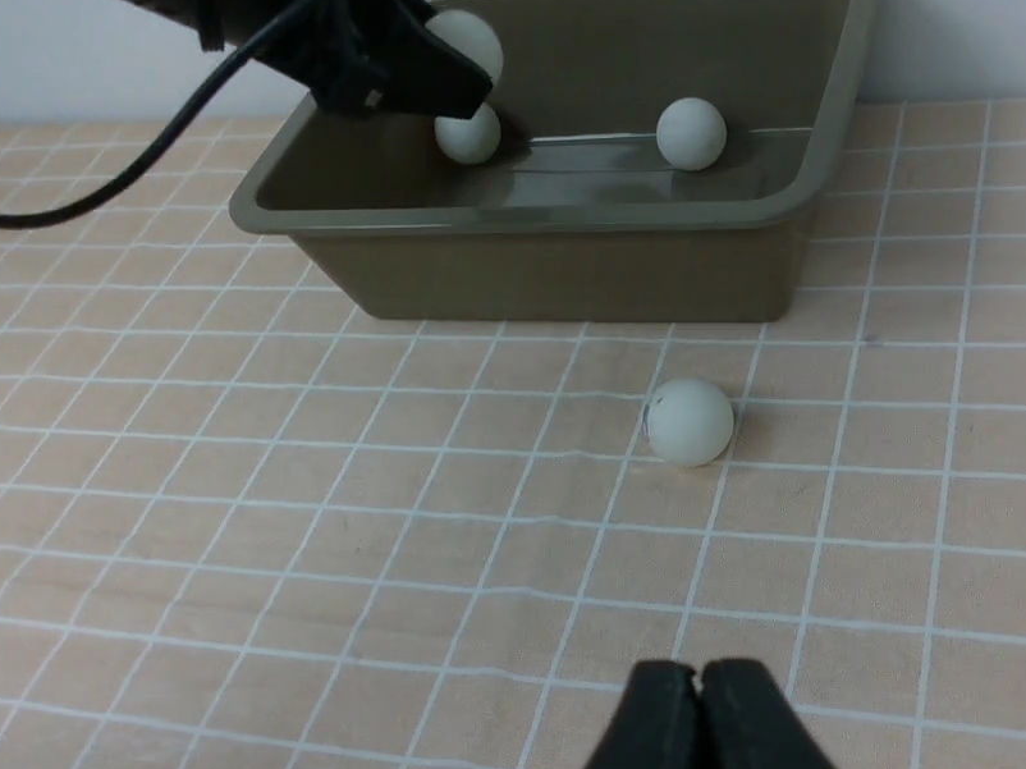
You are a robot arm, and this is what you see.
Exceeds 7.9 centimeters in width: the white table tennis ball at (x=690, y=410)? nope
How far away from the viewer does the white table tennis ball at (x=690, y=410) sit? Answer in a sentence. The white table tennis ball at (x=690, y=410) sits 50.0 centimeters from the camera.
